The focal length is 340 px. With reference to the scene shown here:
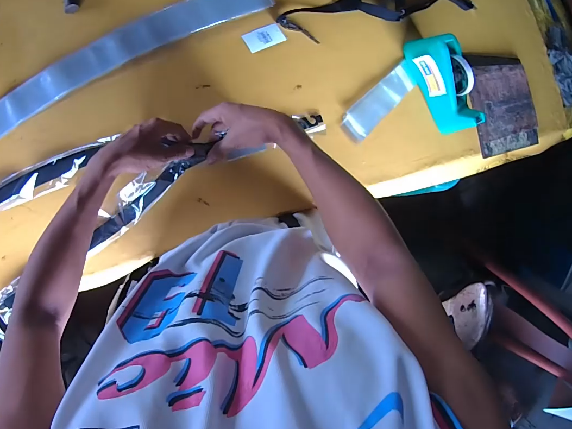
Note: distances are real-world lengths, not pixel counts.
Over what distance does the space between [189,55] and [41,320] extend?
1.546 feet

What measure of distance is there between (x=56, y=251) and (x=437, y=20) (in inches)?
33.70

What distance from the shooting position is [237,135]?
460 mm

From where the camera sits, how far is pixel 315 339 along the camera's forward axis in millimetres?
237

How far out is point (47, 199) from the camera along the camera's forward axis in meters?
0.466

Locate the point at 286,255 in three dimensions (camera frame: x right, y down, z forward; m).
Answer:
(0.001, 0.049, 0.400)

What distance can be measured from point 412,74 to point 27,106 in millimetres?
742

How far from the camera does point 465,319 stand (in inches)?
46.78

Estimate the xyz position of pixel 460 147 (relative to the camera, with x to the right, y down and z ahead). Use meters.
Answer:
(0.412, -0.162, 0.691)

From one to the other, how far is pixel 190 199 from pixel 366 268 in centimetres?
31.7

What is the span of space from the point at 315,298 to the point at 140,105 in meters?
0.428

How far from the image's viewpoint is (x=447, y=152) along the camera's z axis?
0.685 meters

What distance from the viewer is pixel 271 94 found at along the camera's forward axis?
565 mm

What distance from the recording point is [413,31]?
628mm

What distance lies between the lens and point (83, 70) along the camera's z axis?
0.462 metres

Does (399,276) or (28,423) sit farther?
(399,276)

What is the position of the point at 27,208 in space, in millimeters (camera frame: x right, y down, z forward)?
(-443, -23, 453)

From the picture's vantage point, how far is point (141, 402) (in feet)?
0.587

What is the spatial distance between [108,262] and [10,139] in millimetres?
304
